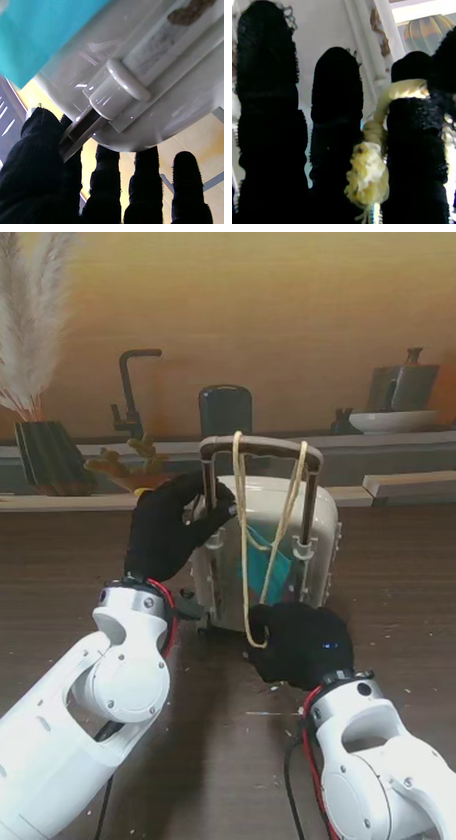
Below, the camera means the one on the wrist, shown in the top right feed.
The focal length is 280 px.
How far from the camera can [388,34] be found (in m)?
0.21

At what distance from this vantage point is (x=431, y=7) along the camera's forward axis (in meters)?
0.57

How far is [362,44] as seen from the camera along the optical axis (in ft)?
0.69

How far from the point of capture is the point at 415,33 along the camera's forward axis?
0.58m
